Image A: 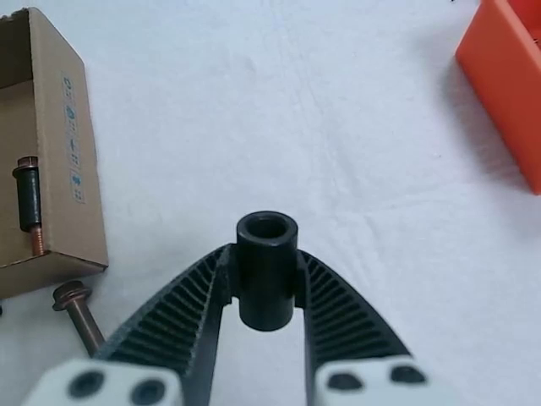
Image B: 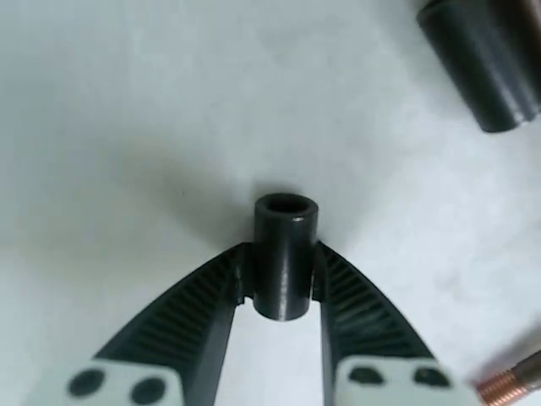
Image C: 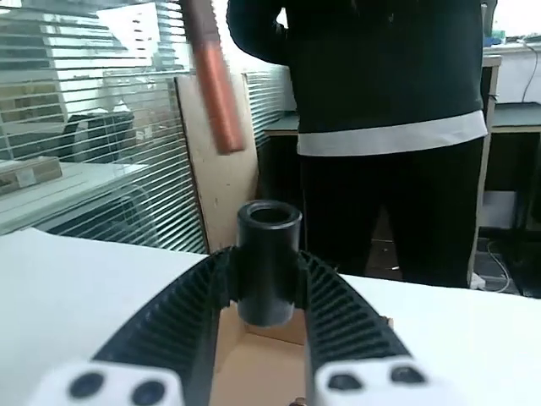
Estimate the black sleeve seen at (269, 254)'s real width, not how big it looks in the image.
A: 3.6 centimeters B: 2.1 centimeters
B
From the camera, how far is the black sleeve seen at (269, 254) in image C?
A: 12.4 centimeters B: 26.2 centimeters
A
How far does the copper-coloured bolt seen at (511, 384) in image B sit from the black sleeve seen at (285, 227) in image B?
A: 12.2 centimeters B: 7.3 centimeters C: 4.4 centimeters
A
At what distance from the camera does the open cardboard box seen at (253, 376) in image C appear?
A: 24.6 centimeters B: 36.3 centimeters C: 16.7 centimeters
B
